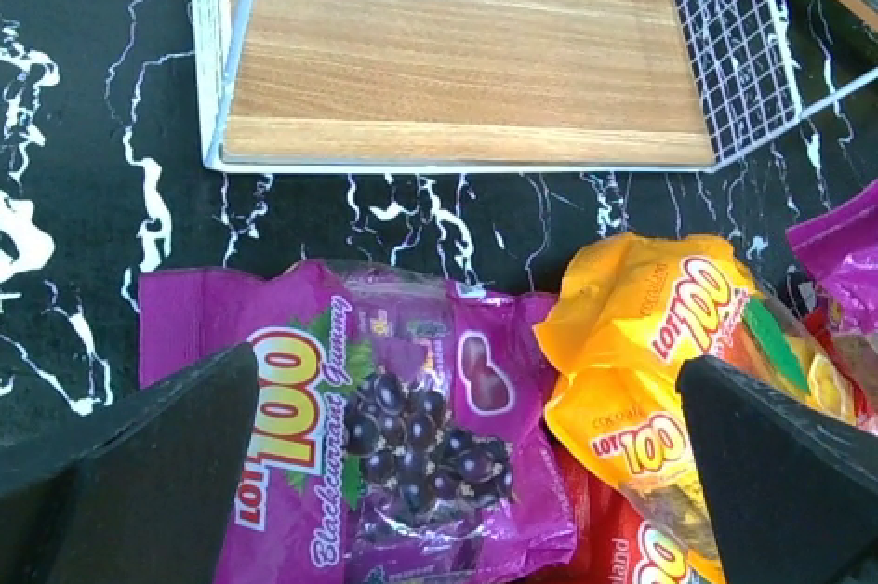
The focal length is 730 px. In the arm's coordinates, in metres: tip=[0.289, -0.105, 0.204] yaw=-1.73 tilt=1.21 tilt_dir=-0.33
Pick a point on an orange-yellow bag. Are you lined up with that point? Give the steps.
Orange-yellow bag: at (648, 304)
Spot straight below the gripper: (336, 419)
Error right in the image ≈ 0.132 m
Error up in the image ≈ 0.056 m
Image right, in the arm's axes = (cos(yaw), sin(yaw)) = (cos(-1.73), sin(-1.73)) = (-0.159, -0.987)
Image up, in the arm's axes = (-sin(yaw), cos(yaw)) = (0.987, -0.159)
Move = error right × image right + error up × image up = 0.132 × (-0.159, -0.987) + 0.056 × (0.987, -0.159) = (0.034, -0.139) m
Target = tip + move = (0.289, -0.105) + (0.034, -0.139) = (0.323, -0.244) m
Distance to move = √(0.034² + (-0.139)²) = 0.143 m
Lined up (within 0.02 m)? 0.143 ≥ 0.02, so no
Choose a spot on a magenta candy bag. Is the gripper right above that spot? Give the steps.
Magenta candy bag: at (399, 477)
Spot straight below the gripper: (336, 419)
Error right in the image ≈ 0.024 m
Error up in the image ≈ -0.019 m
Image right, in the arm's axes = (cos(yaw), sin(yaw)) = (cos(-1.73), sin(-1.73)) = (-0.159, -0.987)
Image up, in the arm's axes = (-sin(yaw), cos(yaw)) = (0.987, -0.159)
Move = error right × image right + error up × image up = 0.024 × (-0.159, -0.987) + (-0.019) × (0.987, -0.159) = (-0.023, -0.021) m
Target = tip + move = (0.289, -0.105) + (-0.023, -0.021) = (0.266, -0.126) m
Distance to move = √((-0.023)² + (-0.021)²) = 0.031 m
Lined up (within 0.02 m)? 0.031 ≥ 0.02, so no
